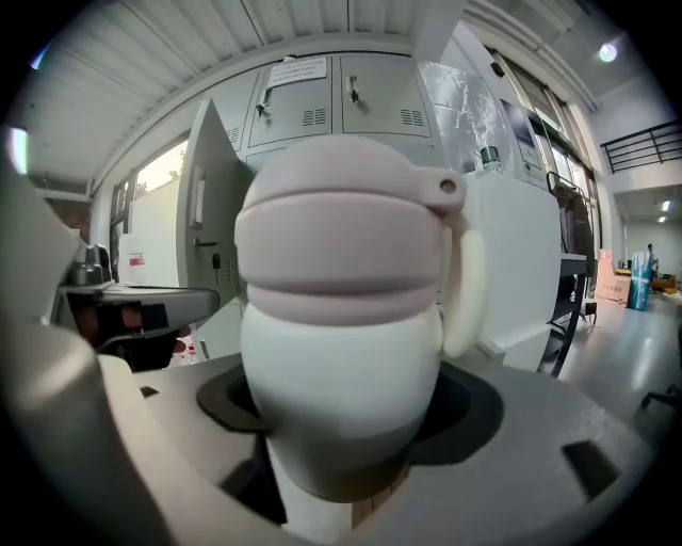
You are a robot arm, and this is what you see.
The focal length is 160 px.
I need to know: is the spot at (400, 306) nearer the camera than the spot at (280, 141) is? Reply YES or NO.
YES
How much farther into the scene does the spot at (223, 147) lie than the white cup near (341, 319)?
0.216 meters
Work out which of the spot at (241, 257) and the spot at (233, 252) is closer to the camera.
the spot at (241, 257)
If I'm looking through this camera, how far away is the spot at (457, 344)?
0.062 meters
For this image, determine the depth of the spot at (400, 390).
0.052 meters
